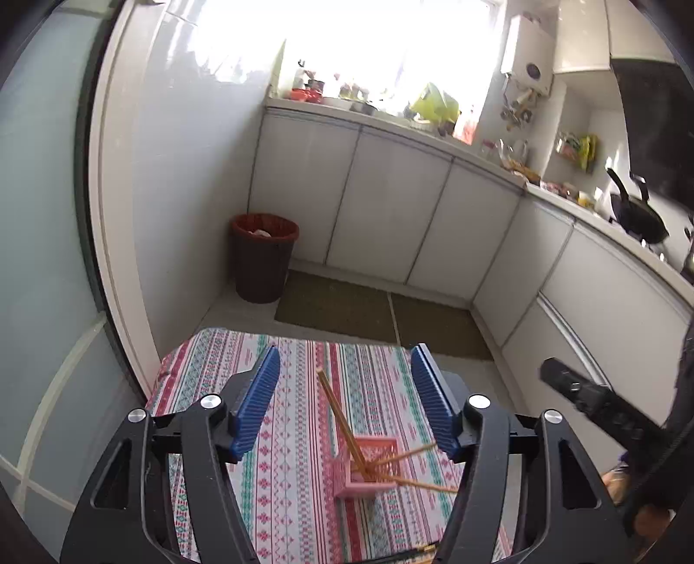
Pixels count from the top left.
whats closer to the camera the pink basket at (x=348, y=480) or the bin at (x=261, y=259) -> the pink basket
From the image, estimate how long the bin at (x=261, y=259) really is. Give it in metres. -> I'd guess 0.366m.
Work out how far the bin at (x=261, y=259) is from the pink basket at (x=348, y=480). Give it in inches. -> About 31.2in.
